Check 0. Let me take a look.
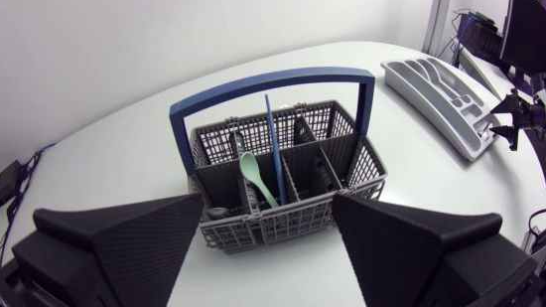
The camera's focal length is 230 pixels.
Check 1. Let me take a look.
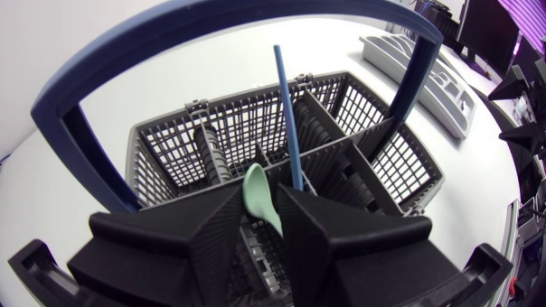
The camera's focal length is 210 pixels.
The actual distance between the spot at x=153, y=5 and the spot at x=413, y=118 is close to 628mm.
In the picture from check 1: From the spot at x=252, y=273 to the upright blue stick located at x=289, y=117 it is 95mm.
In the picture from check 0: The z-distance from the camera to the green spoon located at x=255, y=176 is 260mm.
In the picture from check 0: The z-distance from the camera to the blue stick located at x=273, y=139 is 252mm.
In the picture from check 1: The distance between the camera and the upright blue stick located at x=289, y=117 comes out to 106mm.
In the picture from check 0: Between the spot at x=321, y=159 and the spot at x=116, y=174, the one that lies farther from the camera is the spot at x=116, y=174.
